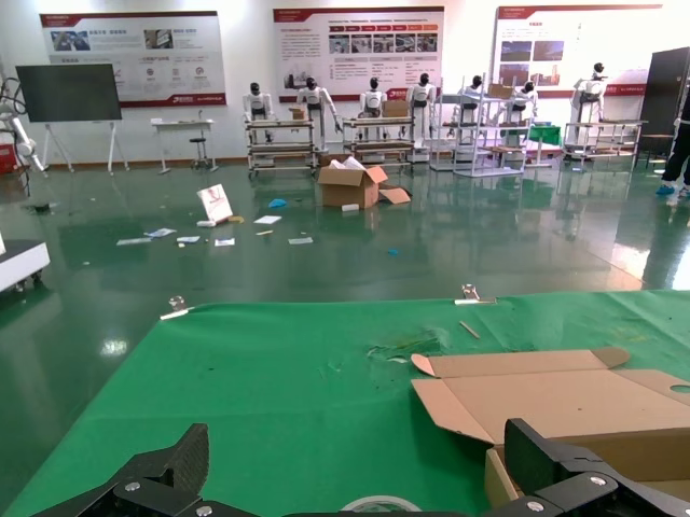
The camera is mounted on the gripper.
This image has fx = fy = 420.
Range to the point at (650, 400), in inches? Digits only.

18.8

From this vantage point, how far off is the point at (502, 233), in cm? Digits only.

352.2

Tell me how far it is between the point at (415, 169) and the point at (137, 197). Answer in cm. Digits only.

355.9

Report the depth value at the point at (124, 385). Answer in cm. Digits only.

58.8

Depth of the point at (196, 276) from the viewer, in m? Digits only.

2.870

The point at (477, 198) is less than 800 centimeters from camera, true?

Yep.

